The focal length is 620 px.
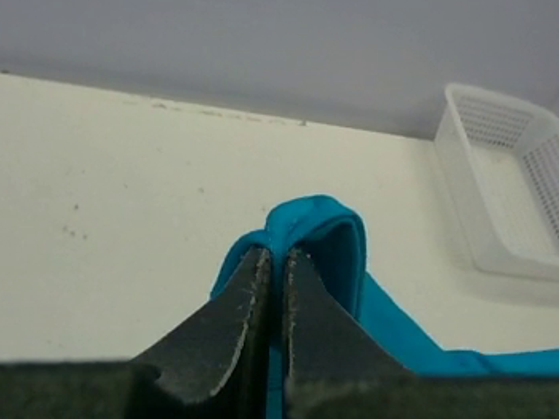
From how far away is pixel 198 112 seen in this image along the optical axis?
36.14 inches

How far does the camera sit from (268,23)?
85.5cm

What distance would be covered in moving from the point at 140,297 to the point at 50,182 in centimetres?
18.1

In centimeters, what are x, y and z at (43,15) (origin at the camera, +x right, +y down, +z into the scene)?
(-29.5, -24.4, 78.0)

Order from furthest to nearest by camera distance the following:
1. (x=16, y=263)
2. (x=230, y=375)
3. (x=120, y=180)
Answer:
(x=120, y=180)
(x=16, y=263)
(x=230, y=375)

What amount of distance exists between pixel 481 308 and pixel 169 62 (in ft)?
1.891

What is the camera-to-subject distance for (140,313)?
70.4cm

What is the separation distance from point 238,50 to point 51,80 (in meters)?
0.261

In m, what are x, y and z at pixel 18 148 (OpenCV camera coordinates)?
(-0.316, -0.074, 0.764)

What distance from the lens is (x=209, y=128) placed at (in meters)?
0.907

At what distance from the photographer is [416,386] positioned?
34 millimetres

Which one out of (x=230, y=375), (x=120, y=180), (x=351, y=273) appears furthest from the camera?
(x=120, y=180)

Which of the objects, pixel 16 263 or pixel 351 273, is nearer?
pixel 351 273

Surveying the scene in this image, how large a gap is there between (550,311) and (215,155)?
573 millimetres

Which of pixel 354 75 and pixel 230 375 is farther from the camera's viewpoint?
pixel 354 75

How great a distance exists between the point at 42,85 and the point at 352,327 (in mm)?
826

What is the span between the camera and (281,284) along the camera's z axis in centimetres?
13.0

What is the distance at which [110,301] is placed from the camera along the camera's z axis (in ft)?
2.283

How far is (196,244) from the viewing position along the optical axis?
0.784 m

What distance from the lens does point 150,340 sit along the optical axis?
2.261 ft

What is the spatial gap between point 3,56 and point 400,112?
0.623 meters

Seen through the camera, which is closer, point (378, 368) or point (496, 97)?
point (378, 368)

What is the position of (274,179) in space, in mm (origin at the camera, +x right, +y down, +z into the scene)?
(-6, -44, 900)
